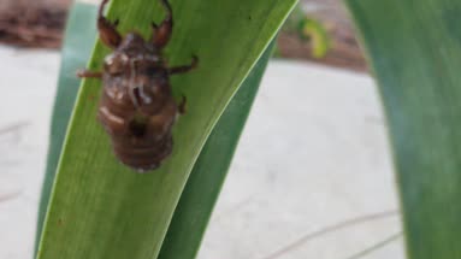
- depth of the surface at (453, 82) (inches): 5
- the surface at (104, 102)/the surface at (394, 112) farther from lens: surface at (104, 102)
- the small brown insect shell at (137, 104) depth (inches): 7
